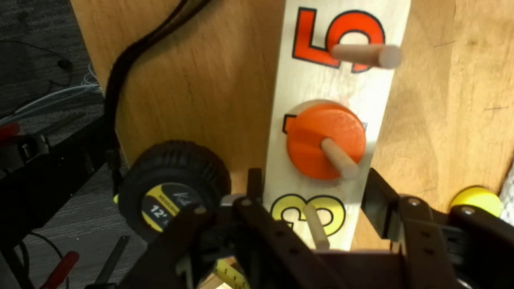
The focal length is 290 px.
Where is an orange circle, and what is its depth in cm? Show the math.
Pixel: (327, 121)
Opposite edges: (294, 164), (357, 117)
Size in pixels = sqrt((357 - 294)^2 + (164 - 117)^2) = 79 px
Physical size ≈ 3.7 cm
Distance from the camera = focal length * physical size / size in pixels = 290 * 3.7 / 79 = 13.6 cm
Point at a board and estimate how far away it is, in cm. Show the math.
Pixel: (318, 79)
Opposite edges: (272, 112), (380, 126)
Size in pixels = sqrt((380 - 272)^2 + (126 - 112)^2) = 109 px
Physical size ≈ 5.4 cm
Distance from the camera = focal length * physical size / size in pixels = 290 * 5.4 / 109 = 14.4 cm
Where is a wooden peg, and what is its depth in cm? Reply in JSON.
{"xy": [380, 56], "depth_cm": 8.6}
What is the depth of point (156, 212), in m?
0.169
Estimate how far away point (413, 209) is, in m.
0.118
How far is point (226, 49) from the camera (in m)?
0.177
